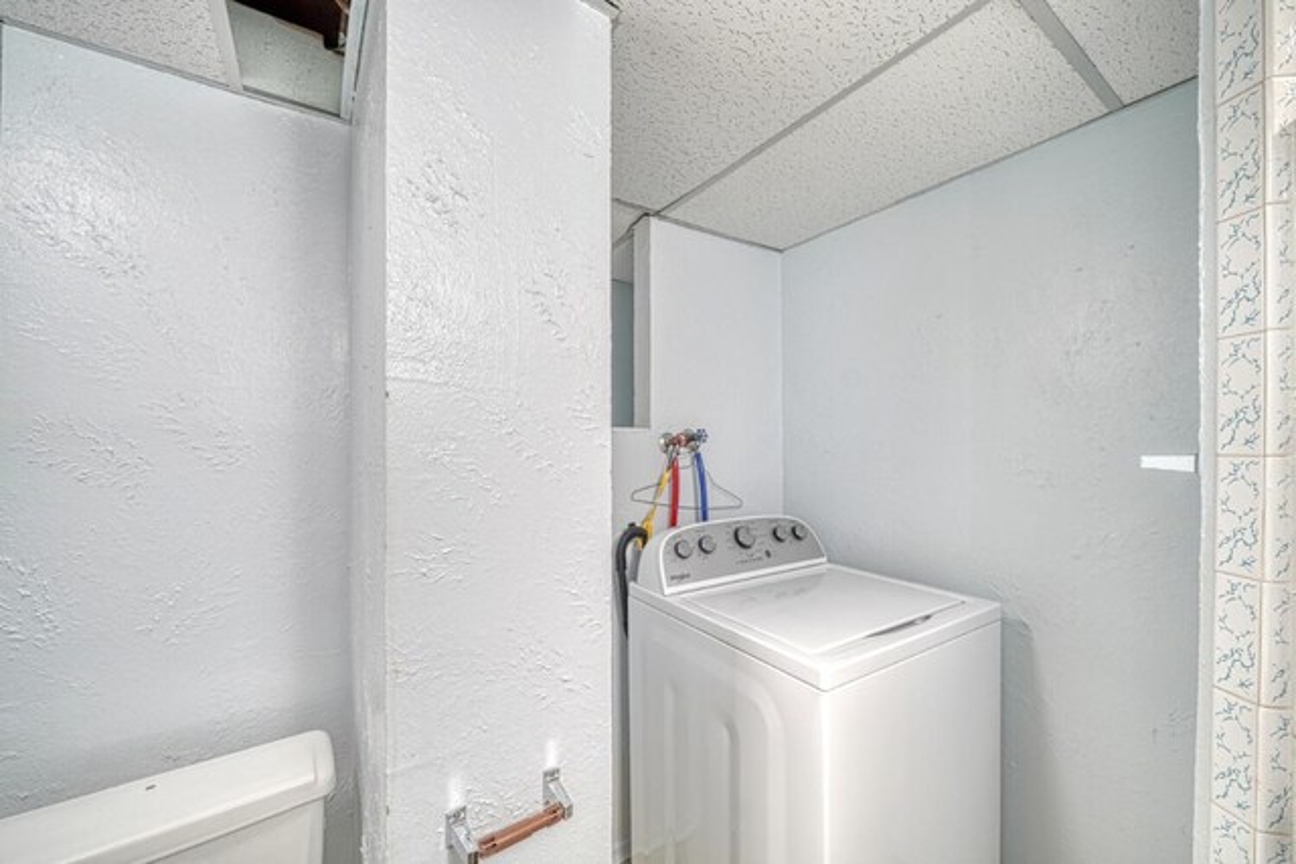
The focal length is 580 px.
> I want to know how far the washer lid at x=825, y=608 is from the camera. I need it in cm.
The camera is 137.5 cm from the washer lid at x=825, y=608.
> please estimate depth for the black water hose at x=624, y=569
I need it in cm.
The camera is 167.9 cm from the black water hose at x=624, y=569.
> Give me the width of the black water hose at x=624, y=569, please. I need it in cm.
3.5 cm, roughly.
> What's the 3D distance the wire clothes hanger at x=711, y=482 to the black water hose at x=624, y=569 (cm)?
Roughly 42.3 cm.
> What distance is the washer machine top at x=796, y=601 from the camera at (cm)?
That's 142.3 cm.
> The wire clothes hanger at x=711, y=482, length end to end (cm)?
close to 37.1 cm
